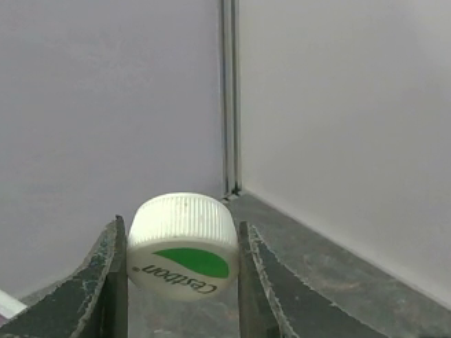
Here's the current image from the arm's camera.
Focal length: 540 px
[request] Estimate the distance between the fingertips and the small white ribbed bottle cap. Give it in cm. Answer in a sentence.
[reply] It's 2 cm.
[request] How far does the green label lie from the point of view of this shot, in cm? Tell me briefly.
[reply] 13 cm, roughly.
